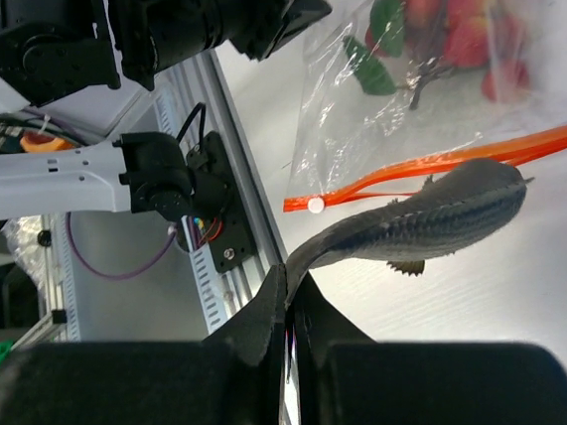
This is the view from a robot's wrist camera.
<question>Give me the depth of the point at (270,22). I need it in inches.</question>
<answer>13.5 in</answer>
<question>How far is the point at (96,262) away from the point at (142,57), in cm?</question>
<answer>53.8 cm</answer>
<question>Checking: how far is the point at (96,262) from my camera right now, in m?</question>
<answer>0.725 m</answer>
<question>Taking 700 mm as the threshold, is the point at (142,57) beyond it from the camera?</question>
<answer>No</answer>
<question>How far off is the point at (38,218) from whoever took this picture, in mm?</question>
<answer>922 mm</answer>
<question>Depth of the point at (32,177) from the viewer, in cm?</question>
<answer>37.8 cm</answer>
